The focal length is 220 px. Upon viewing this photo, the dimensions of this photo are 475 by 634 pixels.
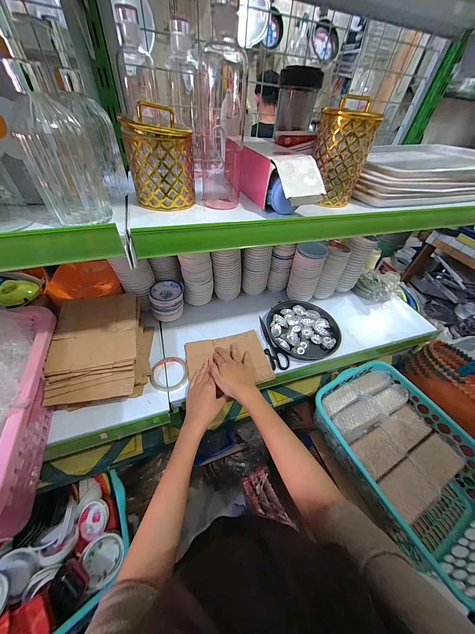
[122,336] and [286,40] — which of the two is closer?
[122,336]

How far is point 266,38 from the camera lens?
171.2cm

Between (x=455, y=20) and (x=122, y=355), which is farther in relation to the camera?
(x=455, y=20)

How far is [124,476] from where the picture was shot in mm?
763

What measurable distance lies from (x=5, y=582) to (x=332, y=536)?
0.729 m

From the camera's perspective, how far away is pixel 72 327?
483 mm

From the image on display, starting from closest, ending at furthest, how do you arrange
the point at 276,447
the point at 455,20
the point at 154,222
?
the point at 154,222 < the point at 276,447 < the point at 455,20

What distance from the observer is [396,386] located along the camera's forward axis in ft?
2.256

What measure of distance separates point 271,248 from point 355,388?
19.60 inches

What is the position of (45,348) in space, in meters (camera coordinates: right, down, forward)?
(-0.371, 0.061, 0.421)

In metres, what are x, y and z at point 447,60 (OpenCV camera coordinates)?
(0.564, -0.691, 0.584)

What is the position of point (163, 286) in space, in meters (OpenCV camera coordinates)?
(-0.217, -0.088, 0.634)

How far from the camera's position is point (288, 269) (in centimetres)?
71.4

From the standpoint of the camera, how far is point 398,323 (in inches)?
29.75

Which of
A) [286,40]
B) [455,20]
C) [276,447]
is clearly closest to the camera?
[276,447]

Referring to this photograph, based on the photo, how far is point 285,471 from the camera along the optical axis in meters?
0.400

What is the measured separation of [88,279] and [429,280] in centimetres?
268.9

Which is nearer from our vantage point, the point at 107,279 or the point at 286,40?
the point at 107,279

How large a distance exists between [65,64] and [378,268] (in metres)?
2.786

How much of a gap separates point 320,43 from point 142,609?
3.034 metres

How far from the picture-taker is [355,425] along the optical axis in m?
0.584

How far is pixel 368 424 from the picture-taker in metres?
0.596

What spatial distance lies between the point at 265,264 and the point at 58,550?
925 millimetres
